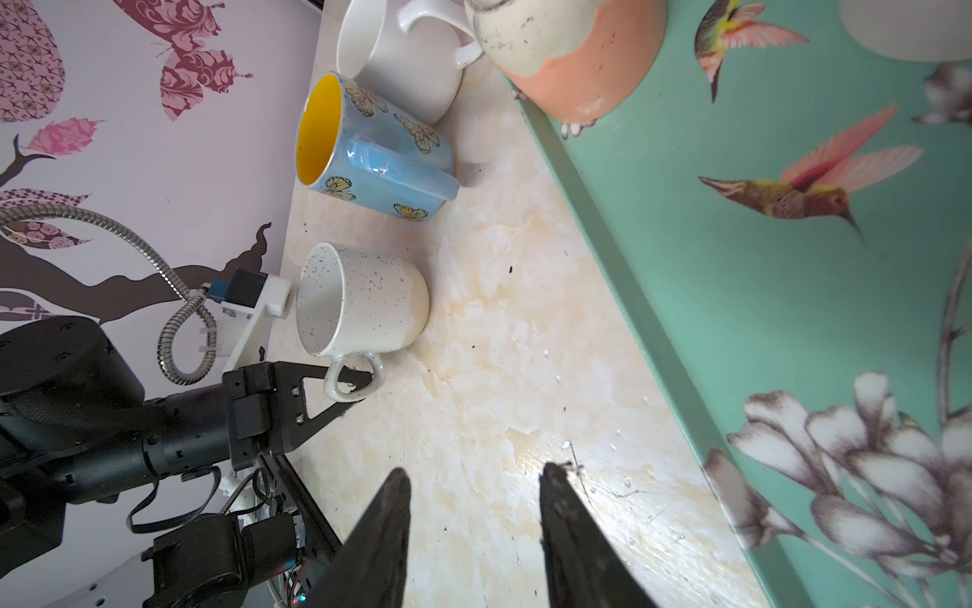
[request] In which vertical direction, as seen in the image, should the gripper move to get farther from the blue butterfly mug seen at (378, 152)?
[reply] Down
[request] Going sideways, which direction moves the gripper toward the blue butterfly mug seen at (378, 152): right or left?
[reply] Left
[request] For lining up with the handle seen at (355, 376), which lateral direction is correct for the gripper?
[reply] Left
